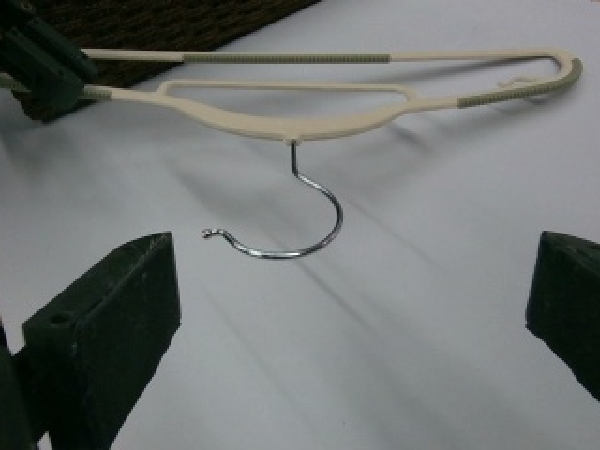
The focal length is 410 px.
Operator: Judge whether the point at [589, 150] lies more than 20 inches away from the camera. Reply YES or NO.
Robot: NO
Operator: How far from the camera would you say the point at [164, 377] is? A rough figure will do. Spell it out.
Robot: Seven inches
Operator: Distance of the point at [477, 263] from the lens? A rough figure will do. Spell it out.
Robot: Eight inches
